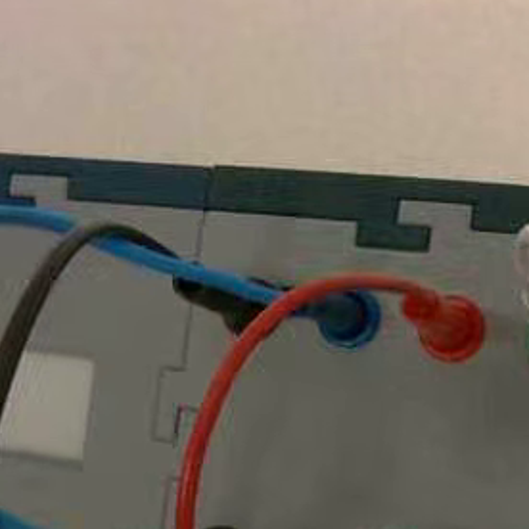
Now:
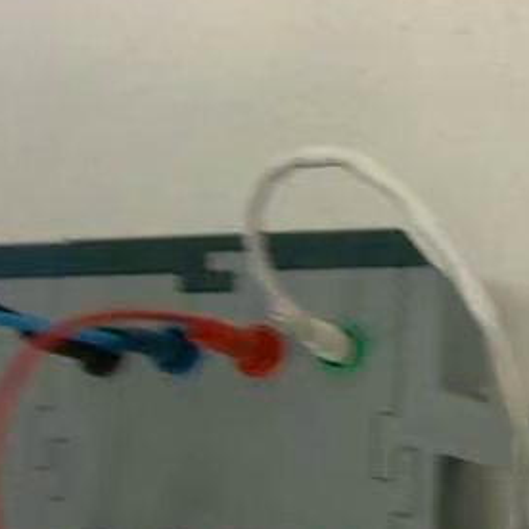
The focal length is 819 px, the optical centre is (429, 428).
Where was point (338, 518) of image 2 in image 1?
out of view
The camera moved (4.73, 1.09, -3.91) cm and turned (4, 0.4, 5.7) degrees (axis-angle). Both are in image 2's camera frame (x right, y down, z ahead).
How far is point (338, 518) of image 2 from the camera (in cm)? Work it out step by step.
Same point in image 1: out of view, so can't triangulate
Estimated depth ≈ 20.7 cm
